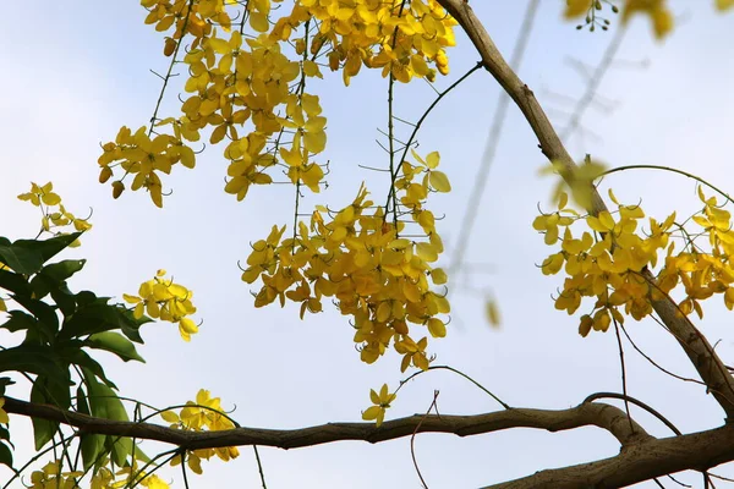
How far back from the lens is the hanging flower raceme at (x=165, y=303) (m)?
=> 2.10 meters
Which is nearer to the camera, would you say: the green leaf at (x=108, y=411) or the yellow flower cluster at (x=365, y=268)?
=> the yellow flower cluster
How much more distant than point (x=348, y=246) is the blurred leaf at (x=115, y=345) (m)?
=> 0.49 meters
